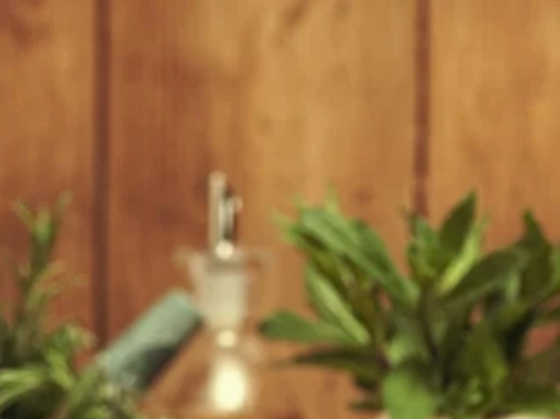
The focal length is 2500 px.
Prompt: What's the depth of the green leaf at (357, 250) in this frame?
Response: Approx. 1.35 meters.

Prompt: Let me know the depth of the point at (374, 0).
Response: Approx. 1.61 meters.

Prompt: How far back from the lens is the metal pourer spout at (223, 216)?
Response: Approx. 1.48 meters.

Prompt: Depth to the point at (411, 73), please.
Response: Approx. 1.61 meters.

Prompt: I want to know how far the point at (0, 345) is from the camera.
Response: Approx. 1.41 meters.

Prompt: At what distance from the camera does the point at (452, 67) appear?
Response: Approx. 1.61 meters.

